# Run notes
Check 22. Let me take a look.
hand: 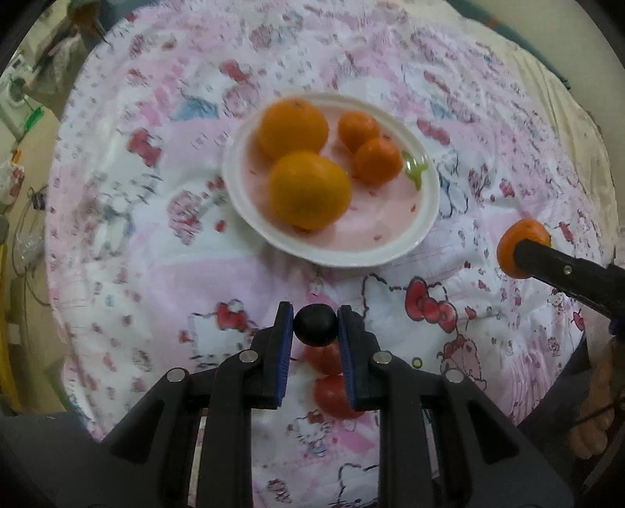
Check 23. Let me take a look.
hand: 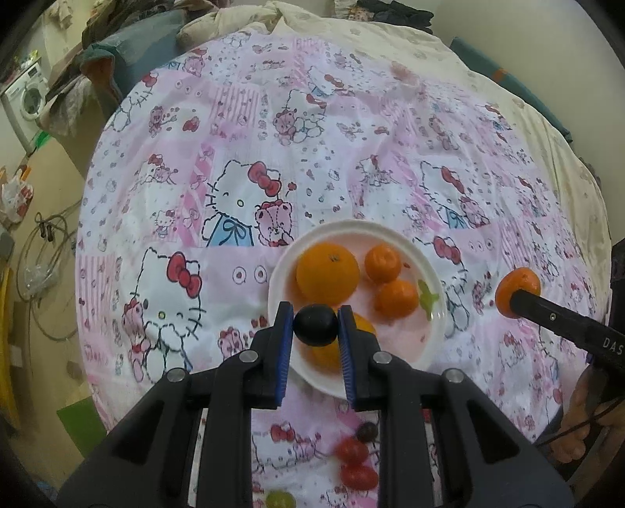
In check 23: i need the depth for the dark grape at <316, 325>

10.9 cm.

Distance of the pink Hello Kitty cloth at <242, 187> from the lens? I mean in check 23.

28.4 cm.

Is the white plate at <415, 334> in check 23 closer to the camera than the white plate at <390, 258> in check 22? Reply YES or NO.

NO.

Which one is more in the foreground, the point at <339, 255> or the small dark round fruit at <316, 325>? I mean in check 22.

The small dark round fruit at <316, 325>.

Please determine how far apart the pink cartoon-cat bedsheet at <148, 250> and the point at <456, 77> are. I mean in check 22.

54.1 cm.

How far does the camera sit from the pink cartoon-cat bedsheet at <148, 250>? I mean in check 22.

15.0 cm.

